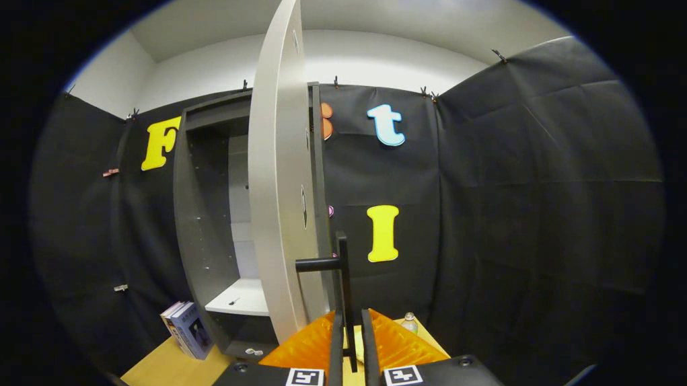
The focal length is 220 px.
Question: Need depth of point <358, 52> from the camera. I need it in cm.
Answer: 116.8 cm from the camera.

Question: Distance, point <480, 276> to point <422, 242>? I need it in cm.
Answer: About 38.1 cm.

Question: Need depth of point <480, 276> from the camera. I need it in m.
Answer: Estimated at 0.858 m.

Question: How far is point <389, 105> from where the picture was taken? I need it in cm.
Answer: Close to 113.0 cm.

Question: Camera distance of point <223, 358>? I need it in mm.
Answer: It's 497 mm away.

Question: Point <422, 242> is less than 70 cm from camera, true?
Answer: No

